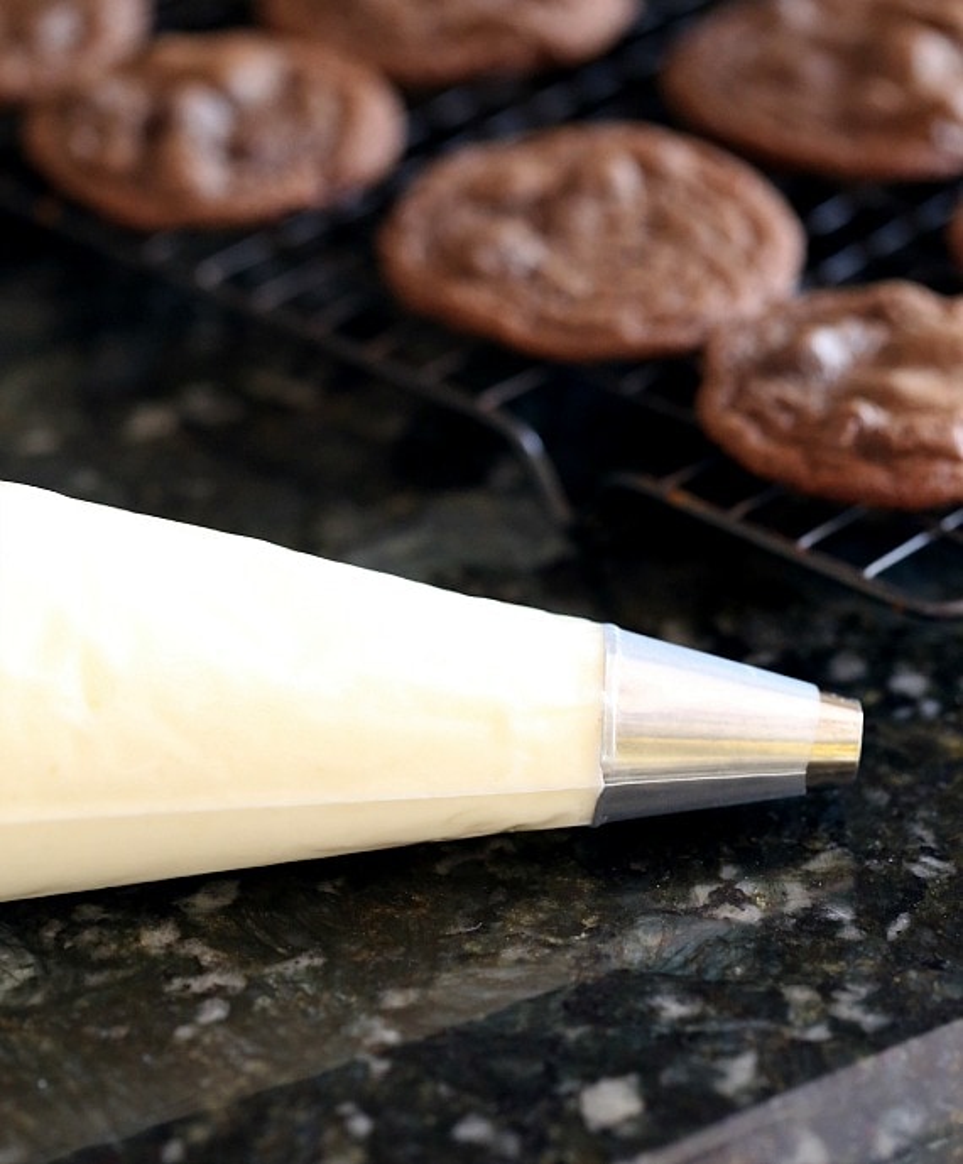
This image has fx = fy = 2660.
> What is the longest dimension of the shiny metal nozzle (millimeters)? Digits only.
40
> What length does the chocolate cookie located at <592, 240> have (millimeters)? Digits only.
87
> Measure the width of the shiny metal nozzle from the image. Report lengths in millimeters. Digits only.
23
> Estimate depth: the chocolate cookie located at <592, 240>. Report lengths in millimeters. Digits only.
546
